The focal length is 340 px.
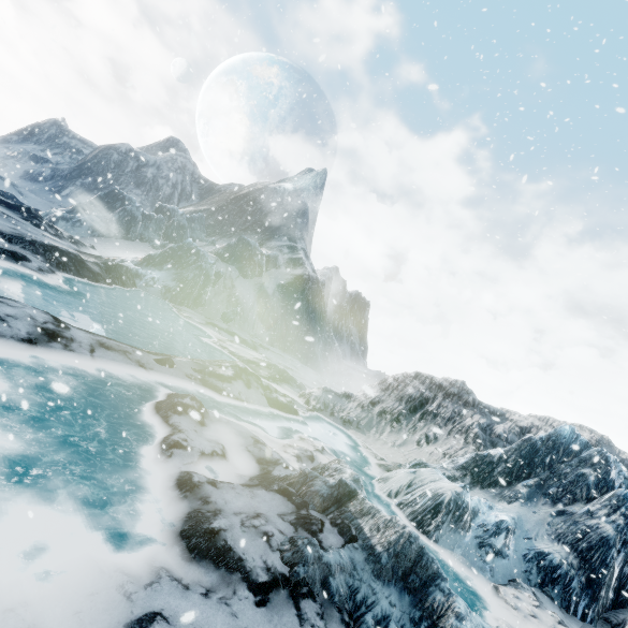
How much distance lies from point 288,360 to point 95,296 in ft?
60.8

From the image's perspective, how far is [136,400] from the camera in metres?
8.41

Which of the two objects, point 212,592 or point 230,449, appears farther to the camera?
point 230,449

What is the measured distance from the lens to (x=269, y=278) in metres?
42.7

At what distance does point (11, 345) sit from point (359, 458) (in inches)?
464

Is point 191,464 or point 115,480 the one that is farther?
point 191,464

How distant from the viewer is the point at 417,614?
15.8 ft

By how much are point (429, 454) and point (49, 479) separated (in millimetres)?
15613

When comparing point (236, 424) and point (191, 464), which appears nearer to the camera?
point (191, 464)

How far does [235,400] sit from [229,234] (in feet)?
150

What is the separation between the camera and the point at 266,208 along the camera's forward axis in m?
59.4

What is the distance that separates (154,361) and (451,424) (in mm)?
14913

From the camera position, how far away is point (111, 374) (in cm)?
873

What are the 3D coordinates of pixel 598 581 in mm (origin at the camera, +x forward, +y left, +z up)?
(9654, -7983, -7509)

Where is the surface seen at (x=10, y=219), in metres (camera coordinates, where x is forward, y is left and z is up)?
(23.04, 20.43, 6.34)

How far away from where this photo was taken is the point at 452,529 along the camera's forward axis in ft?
31.0

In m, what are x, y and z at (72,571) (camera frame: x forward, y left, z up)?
(3.52, 2.48, -2.65)

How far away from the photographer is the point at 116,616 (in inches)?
125

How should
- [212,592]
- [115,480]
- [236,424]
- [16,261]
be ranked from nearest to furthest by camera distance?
[212,592], [115,480], [236,424], [16,261]

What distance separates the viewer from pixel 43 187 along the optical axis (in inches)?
2780

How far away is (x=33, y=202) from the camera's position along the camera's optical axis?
5168cm

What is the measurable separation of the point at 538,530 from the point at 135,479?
12141 mm

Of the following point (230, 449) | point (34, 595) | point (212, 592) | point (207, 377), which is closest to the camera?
point (34, 595)
